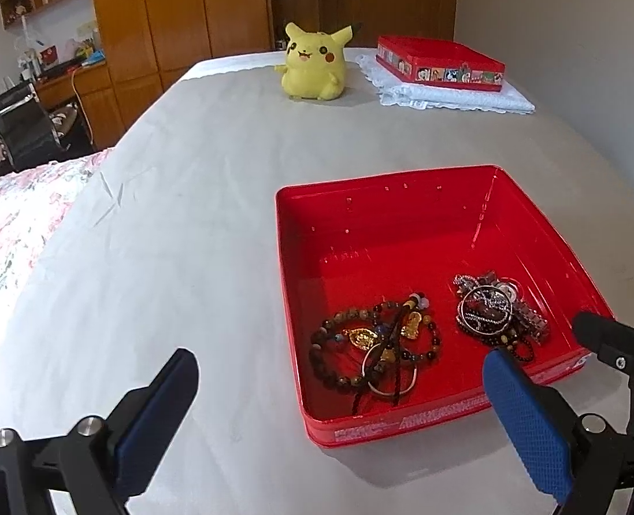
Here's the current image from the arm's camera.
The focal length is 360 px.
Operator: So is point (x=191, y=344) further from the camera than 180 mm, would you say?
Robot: yes
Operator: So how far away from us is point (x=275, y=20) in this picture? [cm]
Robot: approx. 188.8 cm
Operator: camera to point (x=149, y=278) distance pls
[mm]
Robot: approx. 355 mm
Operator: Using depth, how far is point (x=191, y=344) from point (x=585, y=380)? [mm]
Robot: approx. 356 mm
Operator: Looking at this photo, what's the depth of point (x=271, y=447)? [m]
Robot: approx. 0.232 m
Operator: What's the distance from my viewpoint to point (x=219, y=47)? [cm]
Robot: approx. 179.2 cm
